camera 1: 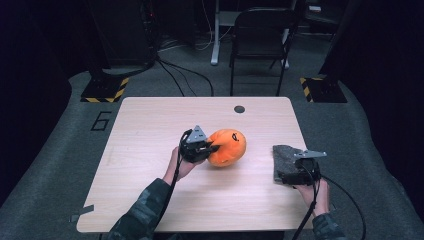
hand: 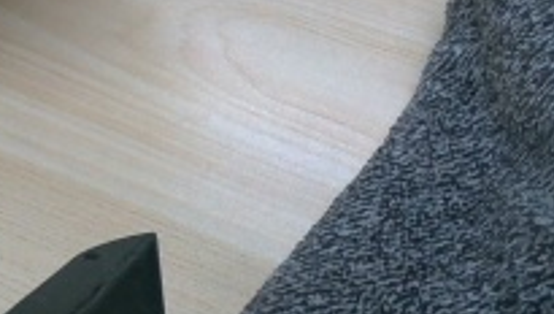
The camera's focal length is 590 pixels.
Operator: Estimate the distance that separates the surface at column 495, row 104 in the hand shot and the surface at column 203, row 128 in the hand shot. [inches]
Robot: I get 3.4 in.
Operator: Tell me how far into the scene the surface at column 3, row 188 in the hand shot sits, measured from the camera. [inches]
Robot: Roughly 7.3 in.
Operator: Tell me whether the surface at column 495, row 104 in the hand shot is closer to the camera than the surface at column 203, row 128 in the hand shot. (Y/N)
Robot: Y
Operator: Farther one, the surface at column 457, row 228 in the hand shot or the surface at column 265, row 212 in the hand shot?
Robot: My answer is the surface at column 265, row 212 in the hand shot.
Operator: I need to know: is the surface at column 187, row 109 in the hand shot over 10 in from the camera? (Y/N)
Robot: N
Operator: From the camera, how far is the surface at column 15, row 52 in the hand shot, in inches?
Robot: Close to 8.4 in.
